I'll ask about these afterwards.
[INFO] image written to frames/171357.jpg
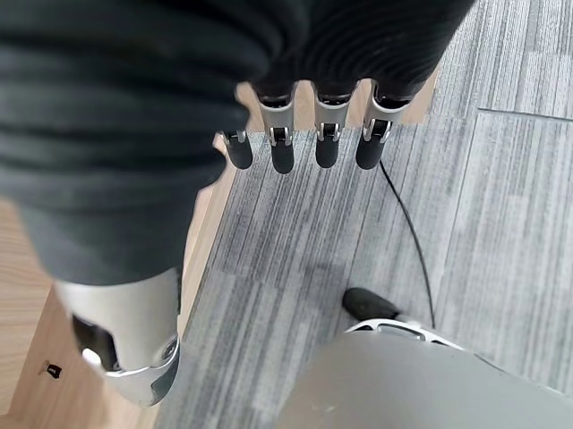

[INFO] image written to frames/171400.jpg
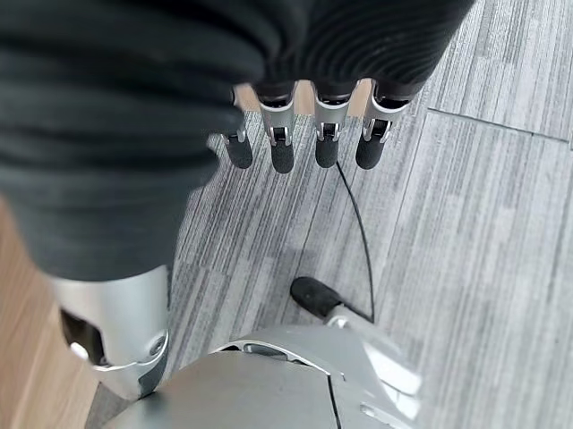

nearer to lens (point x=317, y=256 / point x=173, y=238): point x=173, y=238
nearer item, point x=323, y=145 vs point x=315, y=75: point x=315, y=75
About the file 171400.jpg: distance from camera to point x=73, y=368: 54.2 cm
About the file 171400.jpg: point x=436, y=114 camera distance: 58.2 cm
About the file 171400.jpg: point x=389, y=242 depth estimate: 56.6 cm
